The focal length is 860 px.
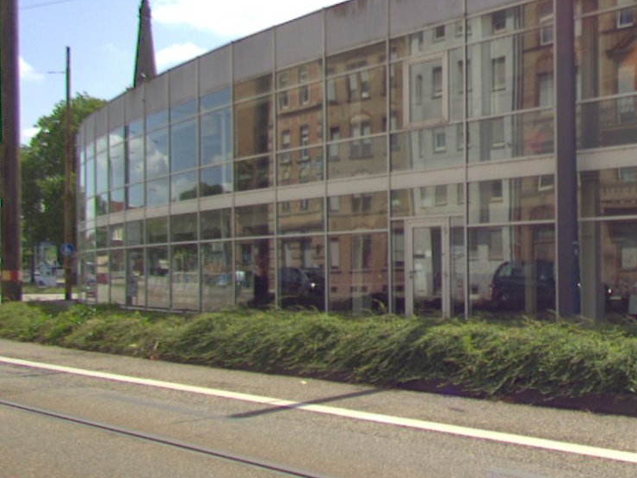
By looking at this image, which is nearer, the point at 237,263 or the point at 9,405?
the point at 9,405

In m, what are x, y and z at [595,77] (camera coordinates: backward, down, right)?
(-15.32, -2.93, 5.10)

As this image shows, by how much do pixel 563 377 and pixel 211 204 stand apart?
649 inches

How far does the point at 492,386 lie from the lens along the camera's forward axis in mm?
9237

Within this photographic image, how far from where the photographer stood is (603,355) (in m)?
8.50

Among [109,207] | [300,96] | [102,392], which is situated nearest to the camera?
[102,392]

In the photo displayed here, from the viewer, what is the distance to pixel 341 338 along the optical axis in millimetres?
11925

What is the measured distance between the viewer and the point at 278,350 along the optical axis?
12546mm

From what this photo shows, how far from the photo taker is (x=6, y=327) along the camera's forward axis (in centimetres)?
2177

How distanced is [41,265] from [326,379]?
75.7 metres

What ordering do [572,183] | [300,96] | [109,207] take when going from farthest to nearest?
1. [109,207]
2. [300,96]
3. [572,183]

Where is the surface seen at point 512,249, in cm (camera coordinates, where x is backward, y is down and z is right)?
(-2764, 32, 636)

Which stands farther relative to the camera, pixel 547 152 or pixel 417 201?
pixel 417 201

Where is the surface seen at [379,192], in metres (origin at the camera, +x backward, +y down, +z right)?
(-18.25, -0.95, 1.31)

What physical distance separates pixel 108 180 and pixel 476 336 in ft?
98.0

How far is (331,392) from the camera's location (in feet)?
33.4

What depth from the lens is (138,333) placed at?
1637 cm

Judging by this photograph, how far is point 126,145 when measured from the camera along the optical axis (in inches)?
1192

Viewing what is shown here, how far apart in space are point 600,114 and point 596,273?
115 inches

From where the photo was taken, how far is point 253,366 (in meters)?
12.8

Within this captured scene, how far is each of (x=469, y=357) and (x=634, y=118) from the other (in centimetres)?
592

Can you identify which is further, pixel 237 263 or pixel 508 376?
pixel 237 263

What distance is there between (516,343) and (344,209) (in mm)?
11759
